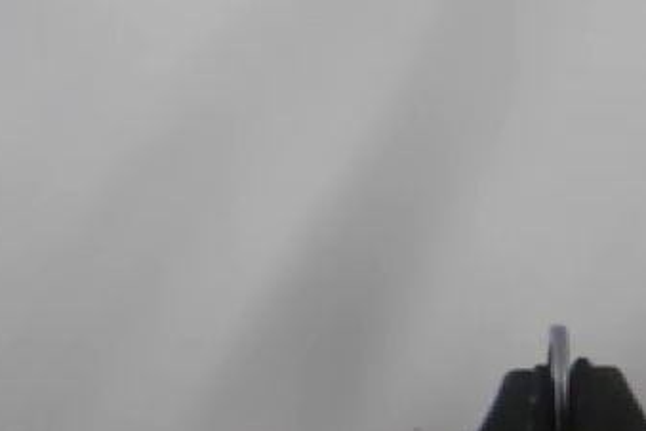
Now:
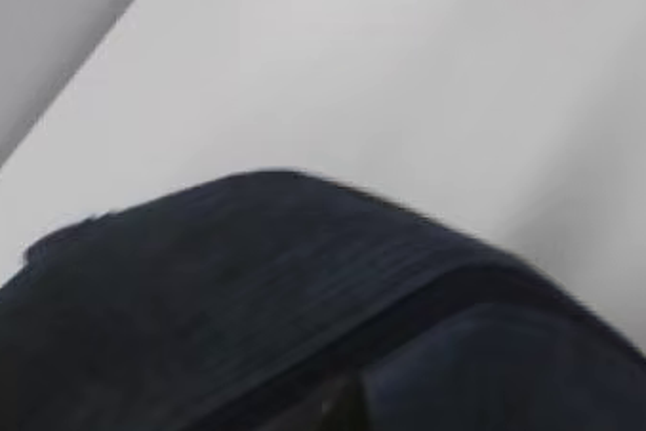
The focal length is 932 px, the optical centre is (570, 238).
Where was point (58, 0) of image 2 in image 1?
out of view
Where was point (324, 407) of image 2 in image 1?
on the gripper
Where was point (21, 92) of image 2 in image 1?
out of view
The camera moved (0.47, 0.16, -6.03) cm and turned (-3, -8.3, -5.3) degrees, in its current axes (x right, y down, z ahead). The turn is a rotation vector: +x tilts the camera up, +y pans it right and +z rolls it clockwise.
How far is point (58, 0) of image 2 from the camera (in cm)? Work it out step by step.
Match in image 1: out of view, so can't triangulate
Depth ≈ 71.7 cm
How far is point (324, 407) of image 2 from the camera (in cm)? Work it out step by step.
Match in image 1: it moves with the camera, so can't triangulate
Depth ≈ 10.4 cm
